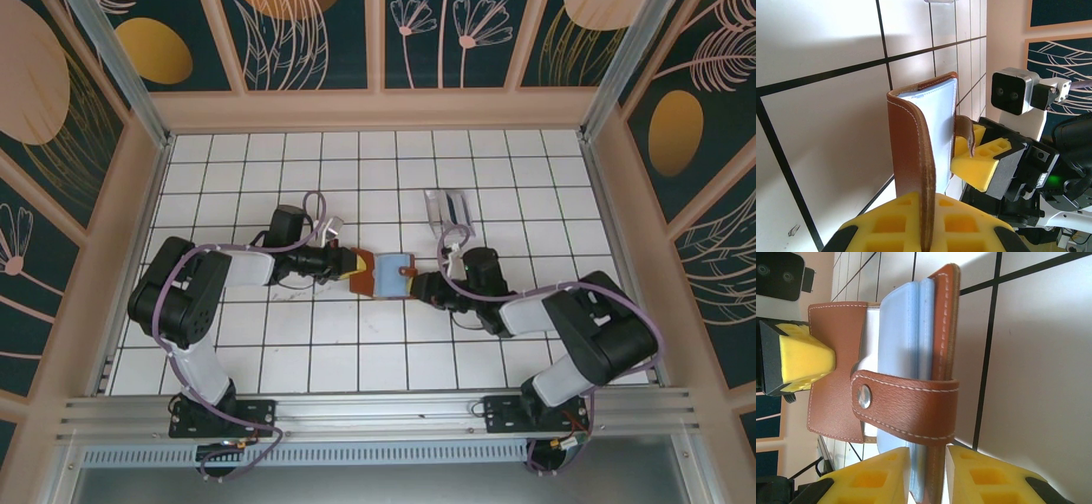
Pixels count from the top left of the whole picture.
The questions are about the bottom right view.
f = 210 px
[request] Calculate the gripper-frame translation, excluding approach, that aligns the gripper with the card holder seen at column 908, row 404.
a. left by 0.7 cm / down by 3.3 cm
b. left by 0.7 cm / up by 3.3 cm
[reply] b
